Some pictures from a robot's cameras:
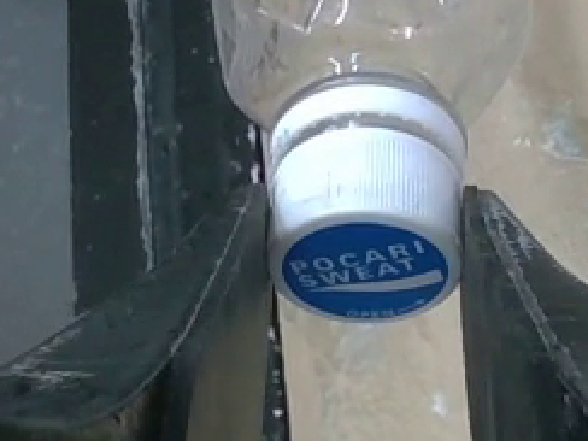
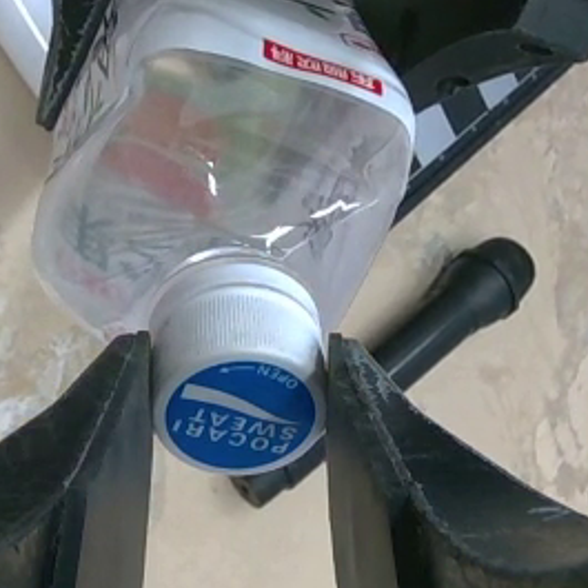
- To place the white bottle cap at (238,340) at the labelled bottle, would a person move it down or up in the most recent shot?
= up
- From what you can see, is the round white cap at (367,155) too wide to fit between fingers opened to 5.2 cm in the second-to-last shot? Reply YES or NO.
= NO
